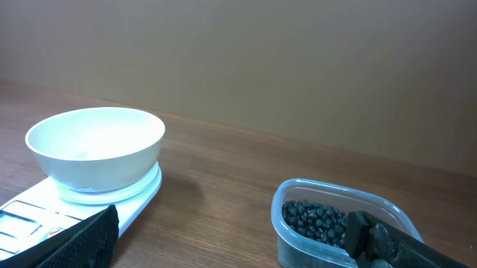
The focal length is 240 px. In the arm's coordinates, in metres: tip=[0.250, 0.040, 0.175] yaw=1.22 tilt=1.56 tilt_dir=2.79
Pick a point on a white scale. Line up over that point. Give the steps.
White scale: pixel (48, 208)
Going straight down, the gripper lands: below the image
Gap right in the image ≈ -0.216 m
Gap up in the image ≈ 0.159 m
Image right, in the arm's axes = (cos(yaw), sin(yaw)) = (cos(1.22), sin(1.22)) = (0.344, 0.939)
Image up, in the arm's axes = (-sin(yaw), cos(yaw)) = (-0.939, 0.344)
Move = gap right · image right + gap up · image up = -0.216 · (0.344, 0.939) + 0.159 · (-0.939, 0.344) = (-0.224, -0.148) m
New position = tip + move = (0.250, 0.040) + (-0.224, -0.148) = (0.026, -0.108) m
Distance to move = √((-0.224)² + (-0.148)²) = 0.268 m
Lined up already (within 0.02 m)? 0.268 ≥ 0.02, so no
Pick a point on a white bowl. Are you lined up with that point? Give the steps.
White bowl: pixel (93, 145)
Going straight down, the gripper lands: below the image
Gap right in the image ≈ -0.218 m
Gap up in the image ≈ 0.275 m
Image right, in the arm's axes = (cos(yaw), sin(yaw)) = (cos(1.22), sin(1.22)) = (0.344, 0.939)
Image up, in the arm's axes = (-sin(yaw), cos(yaw)) = (-0.939, 0.344)
Move = gap right · image right + gap up · image up = -0.218 · (0.344, 0.939) + 0.275 · (-0.939, 0.344) = (-0.333, -0.110) m
New position = tip + move = (0.250, 0.040) + (-0.333, -0.110) = (-0.083, -0.070) m
Distance to move = √((-0.333)² + (-0.110)²) = 0.351 m
Lined up (within 0.02 m)? 0.351 ≥ 0.02, so no
